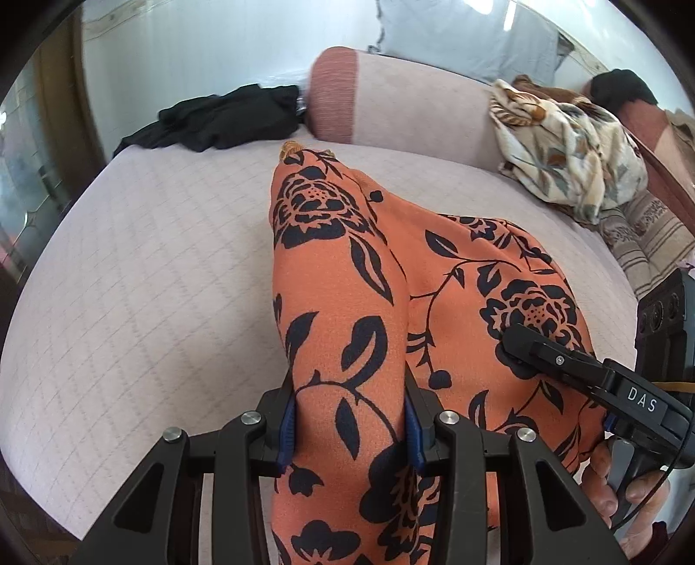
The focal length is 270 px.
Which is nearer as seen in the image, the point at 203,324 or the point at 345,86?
the point at 203,324

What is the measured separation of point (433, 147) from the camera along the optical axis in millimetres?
537

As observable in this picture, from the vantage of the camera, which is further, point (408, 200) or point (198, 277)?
point (408, 200)

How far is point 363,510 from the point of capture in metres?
0.073

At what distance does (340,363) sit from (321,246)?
0.056 m

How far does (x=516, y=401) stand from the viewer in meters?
0.127

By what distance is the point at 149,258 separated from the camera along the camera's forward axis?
10.36 inches

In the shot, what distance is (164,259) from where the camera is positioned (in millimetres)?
266

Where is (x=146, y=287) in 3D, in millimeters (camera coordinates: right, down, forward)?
(-227, -12, 241)

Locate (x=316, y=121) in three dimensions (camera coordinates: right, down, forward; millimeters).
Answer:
(-67, -405, 512)

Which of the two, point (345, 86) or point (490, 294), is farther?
point (345, 86)

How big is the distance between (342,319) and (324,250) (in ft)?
0.118

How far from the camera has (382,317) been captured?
0.349 ft

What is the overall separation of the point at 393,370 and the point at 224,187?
0.385 meters

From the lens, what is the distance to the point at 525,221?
1.395 feet

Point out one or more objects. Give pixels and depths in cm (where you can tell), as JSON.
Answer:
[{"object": "grey pillow", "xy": [460, 39]}, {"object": "pale quilted sofa seat", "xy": [143, 278], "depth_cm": 24.6}, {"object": "pink bolster", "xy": [391, 100], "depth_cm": 46.7}, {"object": "black garment", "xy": [221, 115], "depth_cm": 39.2}, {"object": "floral blanket", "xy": [564, 130]}]

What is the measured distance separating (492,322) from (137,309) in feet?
1.073

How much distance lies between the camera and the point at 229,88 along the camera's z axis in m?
0.615
